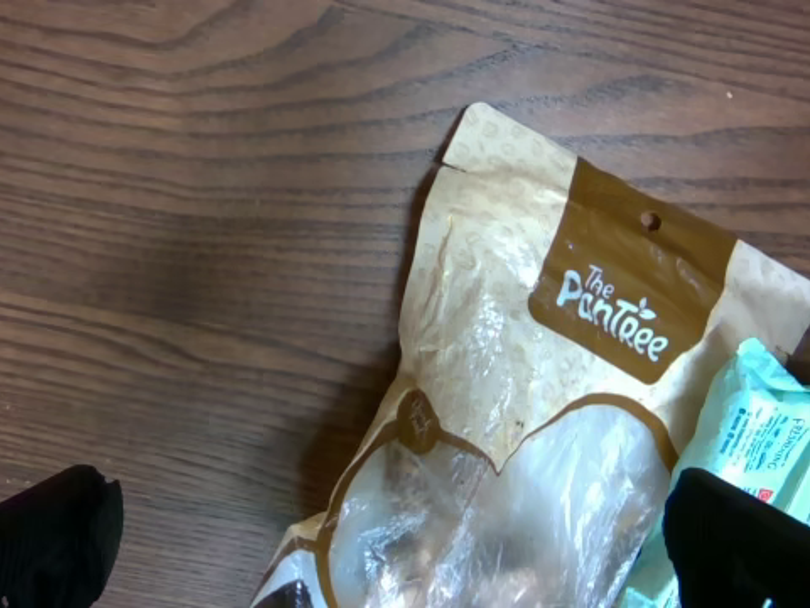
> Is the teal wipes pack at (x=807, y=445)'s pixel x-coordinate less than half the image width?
no
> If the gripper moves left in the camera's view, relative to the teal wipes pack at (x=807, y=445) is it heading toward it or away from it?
away from it
